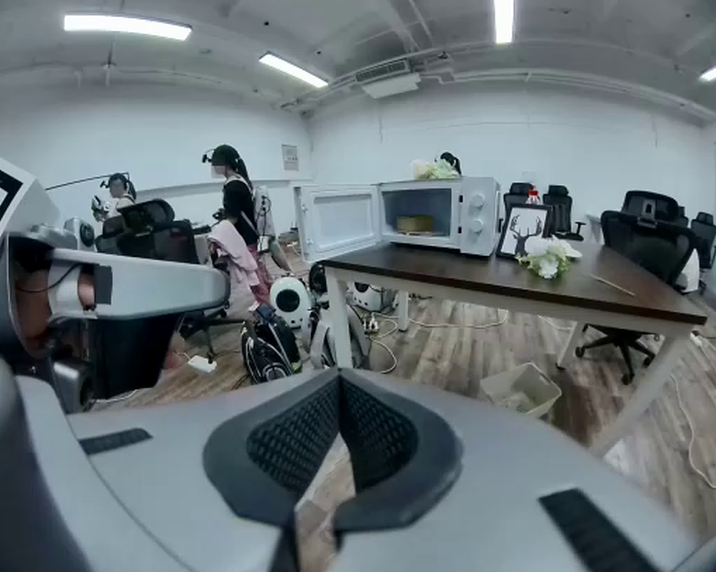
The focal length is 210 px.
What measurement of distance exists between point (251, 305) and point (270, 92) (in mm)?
3798

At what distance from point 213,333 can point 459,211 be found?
1.959 m

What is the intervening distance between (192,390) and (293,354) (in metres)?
0.721

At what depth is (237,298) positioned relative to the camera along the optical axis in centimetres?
221.4

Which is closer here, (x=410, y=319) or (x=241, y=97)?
(x=410, y=319)

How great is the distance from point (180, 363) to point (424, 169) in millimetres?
1934

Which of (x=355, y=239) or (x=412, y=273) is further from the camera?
(x=355, y=239)

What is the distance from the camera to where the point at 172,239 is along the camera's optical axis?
95.9cm

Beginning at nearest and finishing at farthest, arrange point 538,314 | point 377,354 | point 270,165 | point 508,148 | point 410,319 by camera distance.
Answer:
point 538,314, point 377,354, point 410,319, point 508,148, point 270,165

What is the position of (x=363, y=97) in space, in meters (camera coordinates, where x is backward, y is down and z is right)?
(-3.363, -3.777, 0.158)

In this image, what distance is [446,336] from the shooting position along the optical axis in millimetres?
1510

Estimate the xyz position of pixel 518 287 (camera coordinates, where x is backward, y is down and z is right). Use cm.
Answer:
(-43.9, 0.9, 37.7)

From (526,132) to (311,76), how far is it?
136.98 inches

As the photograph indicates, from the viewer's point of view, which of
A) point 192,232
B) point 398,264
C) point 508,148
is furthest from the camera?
point 508,148

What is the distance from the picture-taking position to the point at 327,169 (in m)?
4.380

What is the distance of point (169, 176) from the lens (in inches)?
84.90

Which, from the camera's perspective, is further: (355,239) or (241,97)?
(241,97)

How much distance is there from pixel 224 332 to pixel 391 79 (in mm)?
4244

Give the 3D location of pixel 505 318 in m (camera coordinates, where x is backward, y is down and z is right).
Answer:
(-1.632, 0.293, 1.261)

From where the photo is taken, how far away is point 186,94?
76.02 inches

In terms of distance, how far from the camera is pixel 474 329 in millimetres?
1550

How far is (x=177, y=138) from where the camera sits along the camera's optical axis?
209.1cm

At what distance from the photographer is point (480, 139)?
2799 mm
